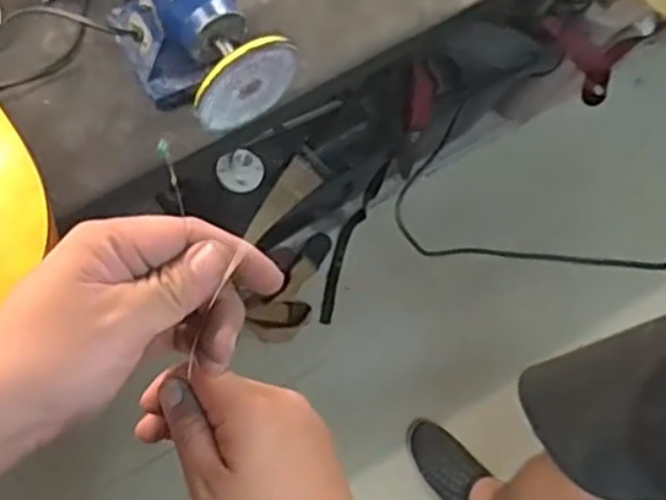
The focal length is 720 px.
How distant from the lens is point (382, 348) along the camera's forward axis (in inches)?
62.63

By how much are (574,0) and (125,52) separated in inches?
39.18

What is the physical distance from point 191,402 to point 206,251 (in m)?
0.099

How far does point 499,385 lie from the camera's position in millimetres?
1516

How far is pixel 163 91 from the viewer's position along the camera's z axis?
868 mm

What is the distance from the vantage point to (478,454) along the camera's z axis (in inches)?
59.72

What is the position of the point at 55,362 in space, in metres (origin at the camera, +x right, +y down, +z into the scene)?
(-0.117, 0.047, 0.288)

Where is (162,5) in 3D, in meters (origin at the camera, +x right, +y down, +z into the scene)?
(-0.183, -0.253, 0.785)

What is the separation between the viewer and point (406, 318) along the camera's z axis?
1.583 m

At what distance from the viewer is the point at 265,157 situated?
131.9 centimetres

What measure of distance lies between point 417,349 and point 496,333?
15.1 cm

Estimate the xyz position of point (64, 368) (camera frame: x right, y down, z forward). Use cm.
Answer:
(-11.4, 5.0, 28.9)

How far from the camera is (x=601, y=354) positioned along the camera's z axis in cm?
92.0

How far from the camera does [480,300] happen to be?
1.542 m

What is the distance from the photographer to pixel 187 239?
321 mm

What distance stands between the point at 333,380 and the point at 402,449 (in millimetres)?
203
